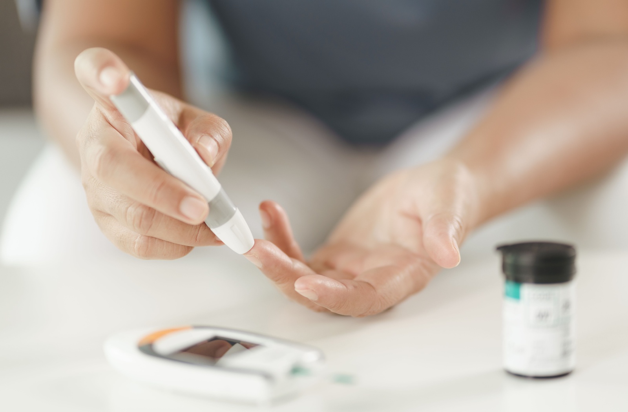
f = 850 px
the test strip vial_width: 30 millimeters
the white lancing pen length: 84 millimeters
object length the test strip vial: 57 millimeters
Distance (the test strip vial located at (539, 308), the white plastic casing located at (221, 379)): 134 millimeters
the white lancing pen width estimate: 14 millimeters
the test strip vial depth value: 356 millimeters
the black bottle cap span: 31 millimeters
